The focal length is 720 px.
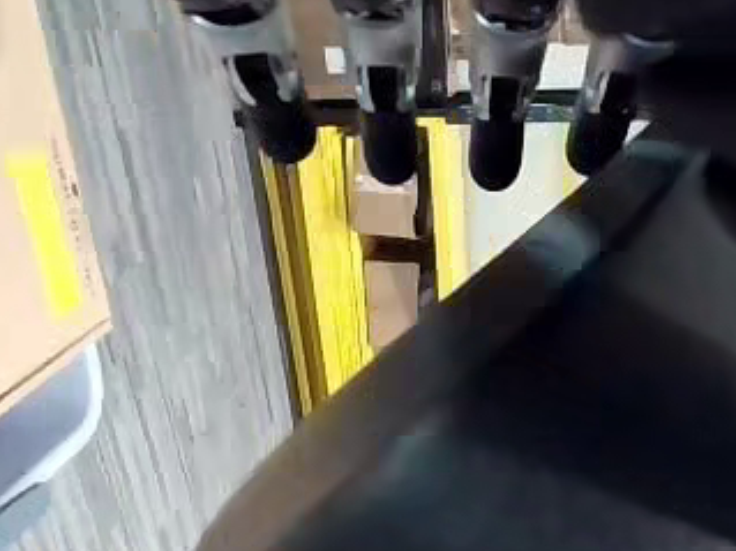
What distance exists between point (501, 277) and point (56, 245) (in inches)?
15.36

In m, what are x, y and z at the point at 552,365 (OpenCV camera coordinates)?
(0.025, 0.012, 0.095)

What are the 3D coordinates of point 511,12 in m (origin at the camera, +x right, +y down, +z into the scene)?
(0.028, -0.050, 0.141)

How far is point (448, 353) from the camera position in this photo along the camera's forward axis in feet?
0.336

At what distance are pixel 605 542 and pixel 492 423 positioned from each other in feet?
0.070

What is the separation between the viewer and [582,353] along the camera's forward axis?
0.316ft

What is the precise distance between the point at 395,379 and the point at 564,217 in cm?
4.6

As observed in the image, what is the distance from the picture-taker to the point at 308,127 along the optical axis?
187mm

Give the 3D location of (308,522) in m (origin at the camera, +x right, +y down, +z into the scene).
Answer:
(-0.007, 0.030, 0.089)

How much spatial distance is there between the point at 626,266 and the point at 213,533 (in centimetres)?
7.1

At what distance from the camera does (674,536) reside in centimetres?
8.8

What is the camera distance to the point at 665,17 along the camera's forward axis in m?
0.060

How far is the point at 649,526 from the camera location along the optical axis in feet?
0.290

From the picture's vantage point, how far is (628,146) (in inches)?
5.97

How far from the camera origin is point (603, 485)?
0.090m

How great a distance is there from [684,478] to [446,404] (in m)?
0.034

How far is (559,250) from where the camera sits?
0.113 metres
